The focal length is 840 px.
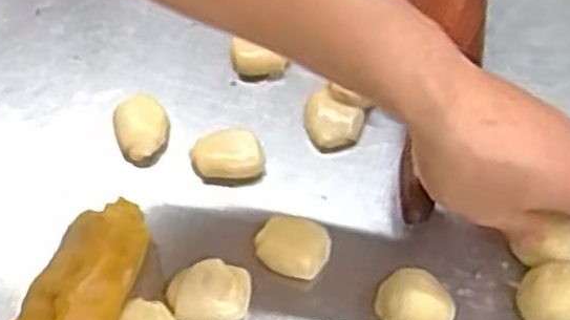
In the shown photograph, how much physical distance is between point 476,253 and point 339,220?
0.290 ft

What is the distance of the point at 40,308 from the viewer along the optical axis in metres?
0.473

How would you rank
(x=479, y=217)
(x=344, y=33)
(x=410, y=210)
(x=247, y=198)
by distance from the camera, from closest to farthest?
(x=344, y=33), (x=479, y=217), (x=410, y=210), (x=247, y=198)

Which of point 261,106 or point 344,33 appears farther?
point 261,106

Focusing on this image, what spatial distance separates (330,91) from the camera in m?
0.582

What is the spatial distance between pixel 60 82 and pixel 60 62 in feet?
0.058

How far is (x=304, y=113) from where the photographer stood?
23.19 inches

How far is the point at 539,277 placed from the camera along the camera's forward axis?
19.22 inches

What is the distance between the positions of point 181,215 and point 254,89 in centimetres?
11.7

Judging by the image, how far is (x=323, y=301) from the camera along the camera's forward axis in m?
0.517

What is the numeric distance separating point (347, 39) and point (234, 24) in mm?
57

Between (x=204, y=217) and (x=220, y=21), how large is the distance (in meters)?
0.163

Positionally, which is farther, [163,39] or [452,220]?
[163,39]

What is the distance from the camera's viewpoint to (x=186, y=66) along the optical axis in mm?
617

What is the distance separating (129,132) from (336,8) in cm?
22.0

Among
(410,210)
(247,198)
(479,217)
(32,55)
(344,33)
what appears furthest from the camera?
(32,55)

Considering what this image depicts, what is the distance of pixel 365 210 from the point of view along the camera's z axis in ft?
1.803

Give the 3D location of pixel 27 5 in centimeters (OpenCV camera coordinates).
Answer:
(-19.9, -11.9, 65.0)

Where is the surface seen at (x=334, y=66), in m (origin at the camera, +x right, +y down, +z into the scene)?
(0.024, -0.046, 0.420)

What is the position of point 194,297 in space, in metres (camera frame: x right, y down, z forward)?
(-0.054, 0.082, 0.501)

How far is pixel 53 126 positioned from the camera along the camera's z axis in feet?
1.947

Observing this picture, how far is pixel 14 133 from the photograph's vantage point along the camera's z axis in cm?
58.8

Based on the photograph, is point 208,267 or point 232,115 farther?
point 232,115
